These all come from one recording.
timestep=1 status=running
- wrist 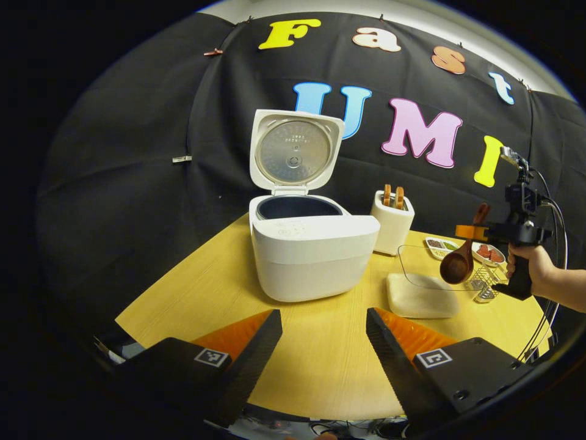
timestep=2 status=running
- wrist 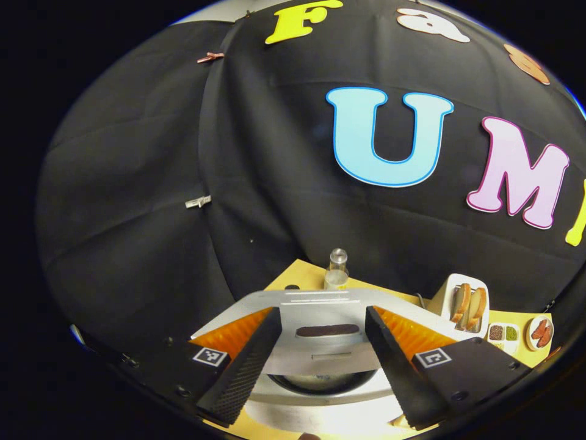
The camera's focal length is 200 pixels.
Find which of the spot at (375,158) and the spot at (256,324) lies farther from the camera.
The spot at (375,158).
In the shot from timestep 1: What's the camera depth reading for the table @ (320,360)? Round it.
9 inches.
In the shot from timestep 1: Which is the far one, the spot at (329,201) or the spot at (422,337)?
The spot at (329,201).
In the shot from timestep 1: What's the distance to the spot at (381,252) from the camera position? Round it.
22 inches.
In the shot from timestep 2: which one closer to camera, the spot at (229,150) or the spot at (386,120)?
The spot at (386,120).
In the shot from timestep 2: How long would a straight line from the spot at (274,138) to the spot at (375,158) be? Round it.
12 inches.
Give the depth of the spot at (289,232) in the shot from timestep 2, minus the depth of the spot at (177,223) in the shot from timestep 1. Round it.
-7 inches.
